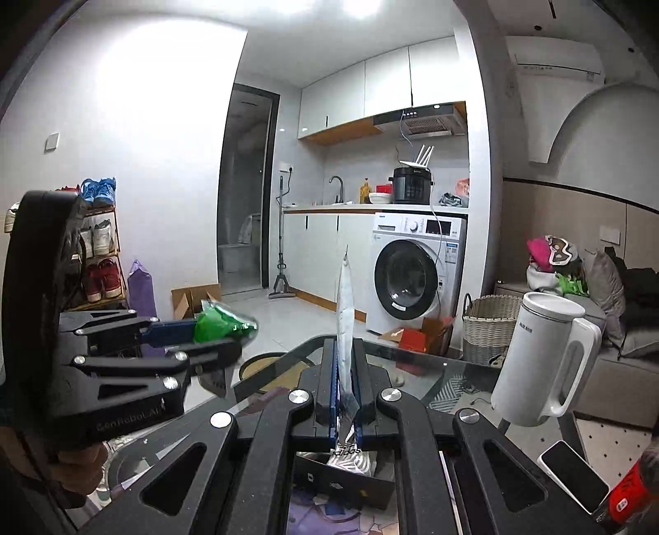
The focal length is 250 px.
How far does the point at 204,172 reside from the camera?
1298 millimetres

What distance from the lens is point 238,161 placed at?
2112 mm

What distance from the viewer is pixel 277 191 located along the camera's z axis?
7.827ft

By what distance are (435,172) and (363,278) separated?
1.09 m

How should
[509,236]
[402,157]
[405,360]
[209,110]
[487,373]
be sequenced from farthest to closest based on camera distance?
[402,157] → [509,236] → [209,110] → [405,360] → [487,373]

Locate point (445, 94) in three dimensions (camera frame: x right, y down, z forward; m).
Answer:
(0.733, -1.345, 1.288)

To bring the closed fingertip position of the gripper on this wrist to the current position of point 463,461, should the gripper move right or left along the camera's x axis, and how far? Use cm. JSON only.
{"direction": "right", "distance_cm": 3.3}

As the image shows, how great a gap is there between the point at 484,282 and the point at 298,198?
2.02 metres

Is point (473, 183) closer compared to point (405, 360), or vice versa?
point (405, 360)

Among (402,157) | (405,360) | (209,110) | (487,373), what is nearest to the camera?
(487,373)

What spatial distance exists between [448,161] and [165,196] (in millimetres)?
2069

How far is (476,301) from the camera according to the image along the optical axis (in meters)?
1.21

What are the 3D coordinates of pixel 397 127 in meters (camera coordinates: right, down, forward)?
(0.458, -1.301, 1.760)

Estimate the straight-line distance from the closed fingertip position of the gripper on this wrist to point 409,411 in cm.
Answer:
6.2

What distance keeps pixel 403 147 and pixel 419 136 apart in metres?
0.20

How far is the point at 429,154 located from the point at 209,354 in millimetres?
1745

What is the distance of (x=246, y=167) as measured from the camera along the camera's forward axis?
2184mm

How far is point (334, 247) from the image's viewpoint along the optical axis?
81.47 inches

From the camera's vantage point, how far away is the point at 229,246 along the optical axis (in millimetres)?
2286

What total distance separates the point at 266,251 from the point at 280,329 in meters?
1.01

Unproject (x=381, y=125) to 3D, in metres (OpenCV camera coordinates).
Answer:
(0.324, -1.313, 1.765)

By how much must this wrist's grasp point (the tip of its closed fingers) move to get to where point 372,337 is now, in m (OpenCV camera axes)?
(0.207, 0.321, 1.574)

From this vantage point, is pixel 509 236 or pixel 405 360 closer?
pixel 405 360

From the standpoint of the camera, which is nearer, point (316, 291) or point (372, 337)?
point (372, 337)

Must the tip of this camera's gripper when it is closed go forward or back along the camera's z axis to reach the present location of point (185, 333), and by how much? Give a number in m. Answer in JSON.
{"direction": "forward", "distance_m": 0.031}

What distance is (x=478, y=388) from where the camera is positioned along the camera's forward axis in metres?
0.47

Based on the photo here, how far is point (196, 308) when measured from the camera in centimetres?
133.3
